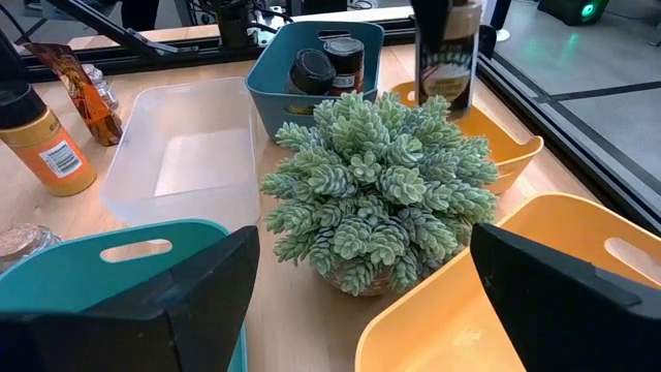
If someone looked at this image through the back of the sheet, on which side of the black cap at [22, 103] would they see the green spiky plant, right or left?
Left.
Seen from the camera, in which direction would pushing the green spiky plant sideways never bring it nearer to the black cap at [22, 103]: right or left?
Right.
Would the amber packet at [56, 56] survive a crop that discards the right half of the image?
Yes.
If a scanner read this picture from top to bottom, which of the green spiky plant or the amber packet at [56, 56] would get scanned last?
The green spiky plant.
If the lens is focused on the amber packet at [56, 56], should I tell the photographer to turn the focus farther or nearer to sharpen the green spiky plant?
Nearer.
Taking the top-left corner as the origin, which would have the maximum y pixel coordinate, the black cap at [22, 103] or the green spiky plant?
The green spiky plant.
